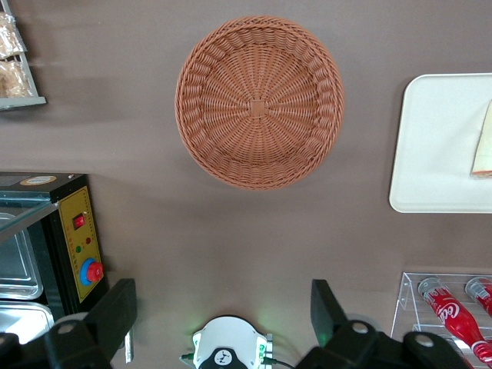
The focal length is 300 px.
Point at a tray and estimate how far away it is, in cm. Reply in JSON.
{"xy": [444, 105], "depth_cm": 54.2}
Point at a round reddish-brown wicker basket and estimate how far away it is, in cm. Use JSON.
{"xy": [258, 101], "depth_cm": 55.2}
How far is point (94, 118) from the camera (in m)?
0.600
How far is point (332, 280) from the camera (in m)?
0.686
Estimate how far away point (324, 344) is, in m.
0.120
